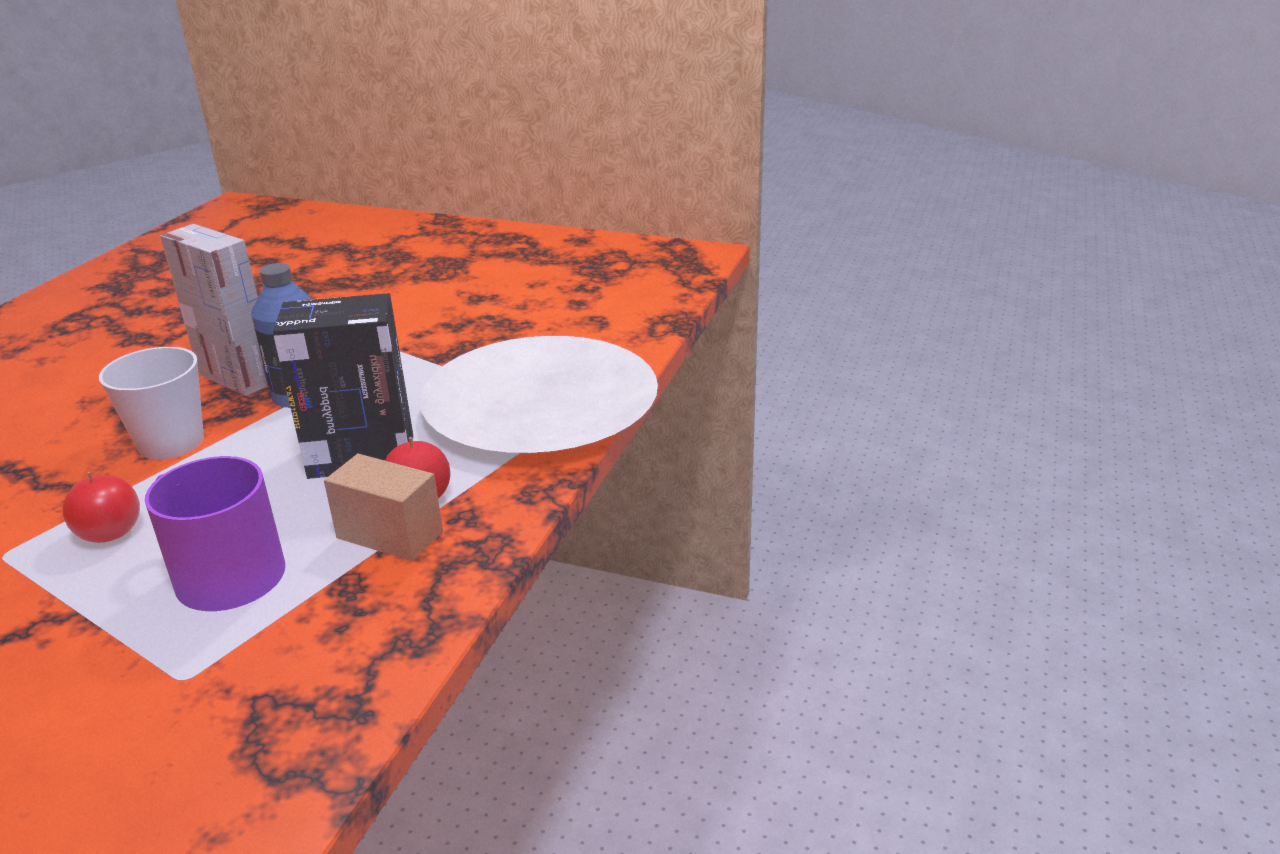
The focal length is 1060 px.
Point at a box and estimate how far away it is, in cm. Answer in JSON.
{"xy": [217, 305], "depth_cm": 111.6}
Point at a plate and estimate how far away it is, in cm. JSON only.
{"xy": [538, 394], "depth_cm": 114.1}
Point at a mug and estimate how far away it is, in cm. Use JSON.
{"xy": [220, 542], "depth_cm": 83.0}
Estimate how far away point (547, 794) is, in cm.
149.2
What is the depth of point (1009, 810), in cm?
144.7
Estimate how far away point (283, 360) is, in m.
0.954
